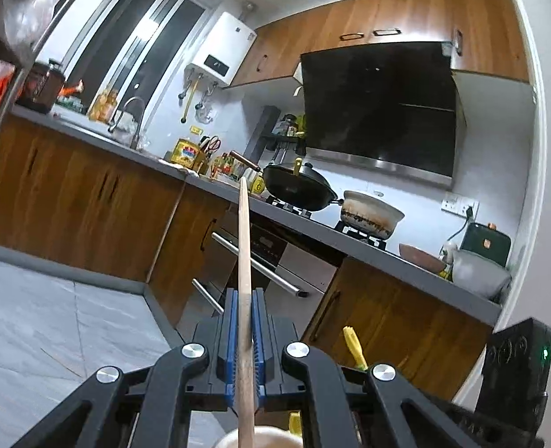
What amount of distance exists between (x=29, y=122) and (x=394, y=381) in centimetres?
145.7

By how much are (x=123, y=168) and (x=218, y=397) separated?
1399 mm

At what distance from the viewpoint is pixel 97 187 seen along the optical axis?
113.8 cm

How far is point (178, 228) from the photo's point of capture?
1366mm

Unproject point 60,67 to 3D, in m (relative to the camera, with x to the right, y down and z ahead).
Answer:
(-1.141, -0.888, 0.973)

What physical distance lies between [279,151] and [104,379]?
185.0 cm

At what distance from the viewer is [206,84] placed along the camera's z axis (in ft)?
6.056

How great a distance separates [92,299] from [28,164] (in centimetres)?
76.0

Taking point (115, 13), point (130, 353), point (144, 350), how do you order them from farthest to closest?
1. point (115, 13)
2. point (144, 350)
3. point (130, 353)

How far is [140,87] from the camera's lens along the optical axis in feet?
5.533

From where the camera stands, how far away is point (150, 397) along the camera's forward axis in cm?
5.3

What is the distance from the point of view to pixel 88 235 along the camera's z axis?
1172mm

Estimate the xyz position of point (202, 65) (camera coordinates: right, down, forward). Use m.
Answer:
(-0.483, -1.125, 1.656)

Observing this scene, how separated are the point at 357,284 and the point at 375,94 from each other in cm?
93.2

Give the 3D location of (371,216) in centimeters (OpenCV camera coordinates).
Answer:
(33.3, -2.6, 90.6)

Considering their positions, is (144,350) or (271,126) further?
(271,126)

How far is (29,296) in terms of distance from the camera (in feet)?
2.699

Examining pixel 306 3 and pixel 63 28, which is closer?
pixel 63 28

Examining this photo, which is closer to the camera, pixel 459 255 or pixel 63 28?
pixel 459 255

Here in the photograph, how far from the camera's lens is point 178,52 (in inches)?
69.83

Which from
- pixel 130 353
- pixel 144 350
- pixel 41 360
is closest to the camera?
pixel 41 360

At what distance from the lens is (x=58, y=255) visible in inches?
42.49

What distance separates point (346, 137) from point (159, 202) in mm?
1056
